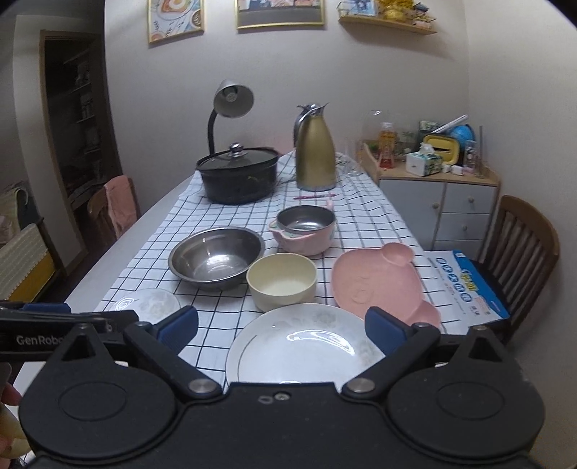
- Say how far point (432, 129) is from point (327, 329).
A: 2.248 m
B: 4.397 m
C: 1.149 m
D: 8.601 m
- C: 1.149 m
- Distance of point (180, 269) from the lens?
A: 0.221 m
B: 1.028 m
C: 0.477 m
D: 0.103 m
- C: 0.477 m
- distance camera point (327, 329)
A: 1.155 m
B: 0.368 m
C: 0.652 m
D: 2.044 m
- B: 0.368 m
